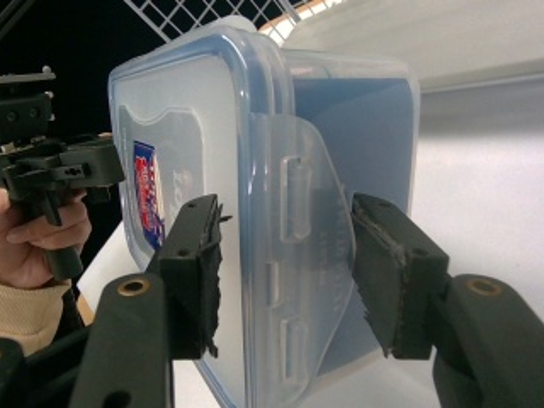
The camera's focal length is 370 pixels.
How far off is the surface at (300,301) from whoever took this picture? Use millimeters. 91
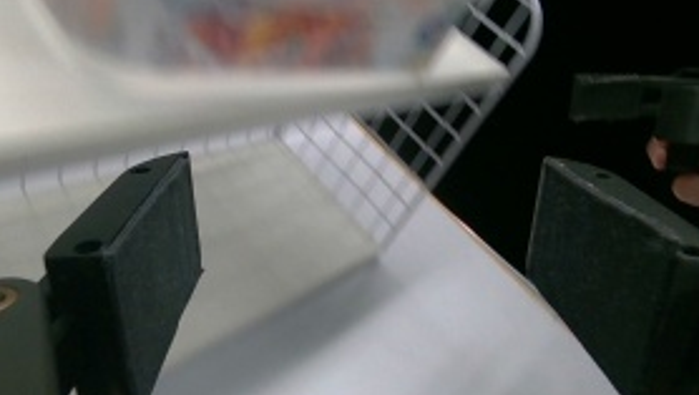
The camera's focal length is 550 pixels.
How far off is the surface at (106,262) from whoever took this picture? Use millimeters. 71
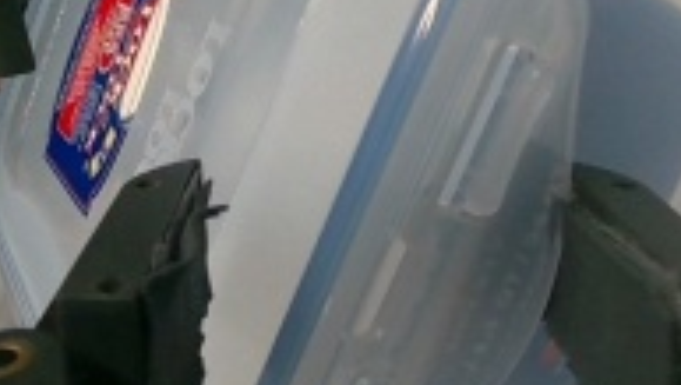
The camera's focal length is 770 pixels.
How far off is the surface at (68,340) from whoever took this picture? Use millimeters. 69
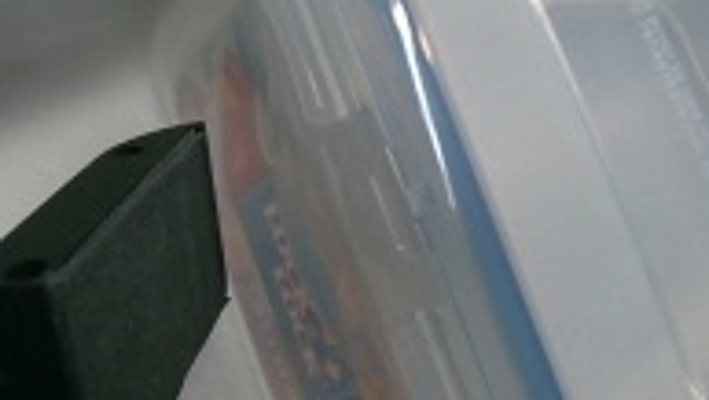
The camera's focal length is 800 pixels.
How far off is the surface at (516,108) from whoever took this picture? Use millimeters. 94
